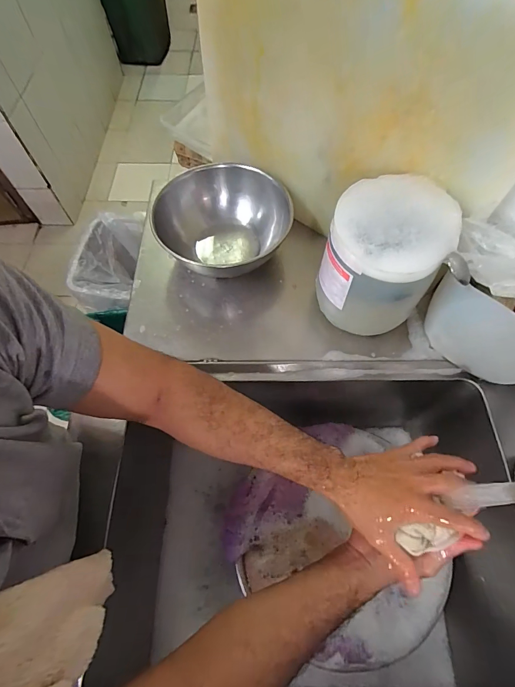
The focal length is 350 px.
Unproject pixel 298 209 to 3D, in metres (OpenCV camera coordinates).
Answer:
(0.073, -0.237, 0.622)

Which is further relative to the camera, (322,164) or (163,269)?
(163,269)

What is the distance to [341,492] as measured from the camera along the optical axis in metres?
0.363

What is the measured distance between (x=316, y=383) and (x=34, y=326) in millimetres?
379

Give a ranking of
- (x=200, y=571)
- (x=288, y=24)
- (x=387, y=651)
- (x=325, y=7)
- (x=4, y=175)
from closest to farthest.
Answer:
(x=325, y=7), (x=288, y=24), (x=387, y=651), (x=200, y=571), (x=4, y=175)

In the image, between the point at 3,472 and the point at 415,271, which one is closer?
the point at 3,472

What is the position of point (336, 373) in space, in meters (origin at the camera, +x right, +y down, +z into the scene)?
(0.118, 0.045, 0.526)

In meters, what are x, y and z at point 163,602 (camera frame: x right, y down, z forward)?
(-0.166, 0.458, 0.623)

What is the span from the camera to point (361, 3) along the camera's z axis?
36.8cm

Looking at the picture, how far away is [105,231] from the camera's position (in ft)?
3.590

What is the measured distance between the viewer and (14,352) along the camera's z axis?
0.226 m

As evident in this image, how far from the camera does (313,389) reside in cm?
56.4

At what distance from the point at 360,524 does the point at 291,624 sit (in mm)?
110

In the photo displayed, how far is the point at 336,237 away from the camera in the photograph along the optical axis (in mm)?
417

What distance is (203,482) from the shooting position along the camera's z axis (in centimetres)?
71.8

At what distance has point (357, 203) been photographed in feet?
1.402

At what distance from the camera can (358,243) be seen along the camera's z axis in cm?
40.2

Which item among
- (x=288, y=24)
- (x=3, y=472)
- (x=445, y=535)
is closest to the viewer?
(x=3, y=472)

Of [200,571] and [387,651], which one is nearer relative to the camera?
[387,651]

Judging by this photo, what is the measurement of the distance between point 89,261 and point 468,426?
1.056 meters

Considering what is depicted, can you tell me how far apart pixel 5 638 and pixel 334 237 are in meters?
0.427

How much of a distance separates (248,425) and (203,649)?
19.6 cm

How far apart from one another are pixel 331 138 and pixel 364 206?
125mm
